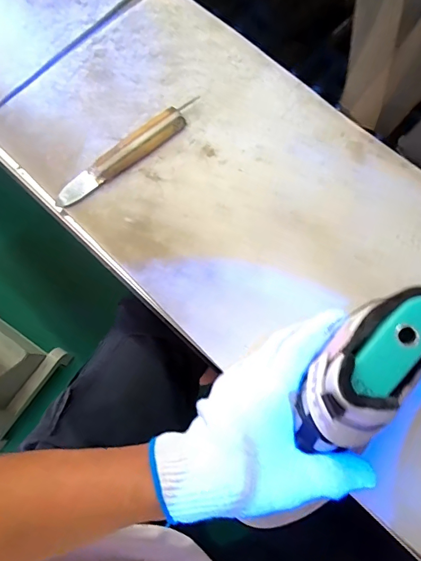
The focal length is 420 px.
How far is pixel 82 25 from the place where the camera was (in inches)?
20.33

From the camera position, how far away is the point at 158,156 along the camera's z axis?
1.498 ft

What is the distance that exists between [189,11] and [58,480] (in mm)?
530

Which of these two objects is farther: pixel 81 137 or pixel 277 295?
pixel 81 137

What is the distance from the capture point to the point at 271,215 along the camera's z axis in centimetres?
43.8

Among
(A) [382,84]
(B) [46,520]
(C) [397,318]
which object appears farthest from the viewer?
(A) [382,84]

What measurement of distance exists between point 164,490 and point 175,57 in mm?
461

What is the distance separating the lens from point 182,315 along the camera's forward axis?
408 millimetres

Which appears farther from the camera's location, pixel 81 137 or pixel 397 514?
pixel 81 137

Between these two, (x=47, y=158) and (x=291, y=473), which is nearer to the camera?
(x=291, y=473)

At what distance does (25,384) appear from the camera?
3.393 ft

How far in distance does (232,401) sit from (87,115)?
13.90 inches

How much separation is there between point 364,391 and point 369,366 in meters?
0.017

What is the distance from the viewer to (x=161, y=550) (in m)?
0.412

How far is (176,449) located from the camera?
0.322 metres

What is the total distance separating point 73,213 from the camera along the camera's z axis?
44.6cm

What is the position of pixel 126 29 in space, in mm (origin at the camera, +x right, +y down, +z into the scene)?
(-102, -306, 514)

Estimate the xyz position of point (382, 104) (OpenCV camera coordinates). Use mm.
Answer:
(177, -181, 434)

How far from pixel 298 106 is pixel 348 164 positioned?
89 millimetres

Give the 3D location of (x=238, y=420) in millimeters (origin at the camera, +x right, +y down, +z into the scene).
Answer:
(21, 104, 311)

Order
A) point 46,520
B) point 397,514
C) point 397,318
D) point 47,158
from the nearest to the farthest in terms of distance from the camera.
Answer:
point 397,318, point 46,520, point 397,514, point 47,158

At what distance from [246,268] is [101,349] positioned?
251mm

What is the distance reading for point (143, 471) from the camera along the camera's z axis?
31.4cm
